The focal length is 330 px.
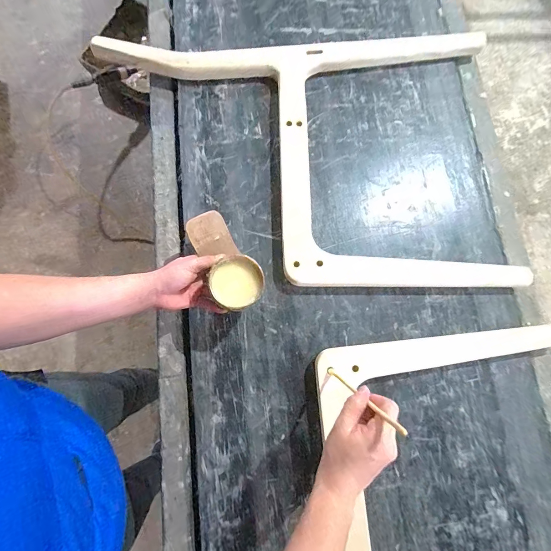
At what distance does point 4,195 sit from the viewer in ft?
4.265

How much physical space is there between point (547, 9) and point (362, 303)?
6.794 feet

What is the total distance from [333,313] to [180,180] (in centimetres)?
37.1

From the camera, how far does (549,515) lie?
509 mm

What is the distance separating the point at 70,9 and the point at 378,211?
1.726 m

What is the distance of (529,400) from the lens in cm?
54.7

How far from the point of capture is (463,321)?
567 mm

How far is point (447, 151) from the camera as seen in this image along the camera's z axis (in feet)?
2.103

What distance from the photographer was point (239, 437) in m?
0.520

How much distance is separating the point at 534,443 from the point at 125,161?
1.516 m

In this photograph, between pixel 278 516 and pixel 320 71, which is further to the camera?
pixel 320 71

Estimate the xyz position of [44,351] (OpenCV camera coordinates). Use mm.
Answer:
(-831, 273, 1172)

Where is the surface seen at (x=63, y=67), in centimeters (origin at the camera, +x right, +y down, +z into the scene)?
(-92.5, -90.7, 141.9)

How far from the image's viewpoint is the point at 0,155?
1310 mm

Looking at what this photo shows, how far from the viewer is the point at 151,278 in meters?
0.453

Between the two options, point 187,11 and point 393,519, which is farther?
point 187,11

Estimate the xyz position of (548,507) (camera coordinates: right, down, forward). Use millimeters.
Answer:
(430, 365, 511)

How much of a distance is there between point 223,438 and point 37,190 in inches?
52.33

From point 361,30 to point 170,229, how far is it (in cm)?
59.6

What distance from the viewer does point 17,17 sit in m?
1.425

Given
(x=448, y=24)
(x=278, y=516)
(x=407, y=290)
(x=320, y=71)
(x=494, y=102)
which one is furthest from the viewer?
(x=494, y=102)

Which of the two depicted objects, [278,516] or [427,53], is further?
[427,53]

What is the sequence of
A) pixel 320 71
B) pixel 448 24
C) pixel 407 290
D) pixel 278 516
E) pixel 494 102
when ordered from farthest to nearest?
pixel 494 102, pixel 448 24, pixel 320 71, pixel 407 290, pixel 278 516
